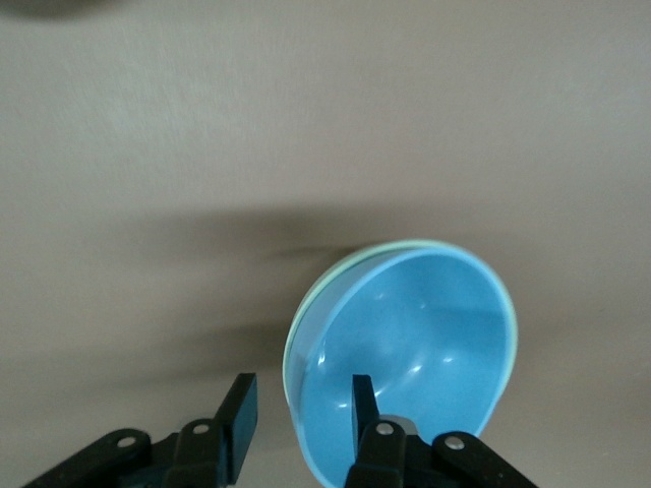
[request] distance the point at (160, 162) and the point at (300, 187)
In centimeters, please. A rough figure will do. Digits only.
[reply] 8
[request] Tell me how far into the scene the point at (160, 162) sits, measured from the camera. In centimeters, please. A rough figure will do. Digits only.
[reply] 22
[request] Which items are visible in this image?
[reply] A blue bowl, a pale green bowl and two black gripper fingers are visible on a plain surface.
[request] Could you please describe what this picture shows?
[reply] The picture shows a blue bowl nested inside a pale green one on a plain greyish-beige surface, with the black fingers of a gripper at the lower edge.
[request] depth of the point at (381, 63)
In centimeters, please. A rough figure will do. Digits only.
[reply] 23
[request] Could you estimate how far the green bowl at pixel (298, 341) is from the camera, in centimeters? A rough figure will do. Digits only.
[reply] 19
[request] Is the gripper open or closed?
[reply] The gripper is open.
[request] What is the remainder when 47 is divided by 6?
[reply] The remainder is 5.
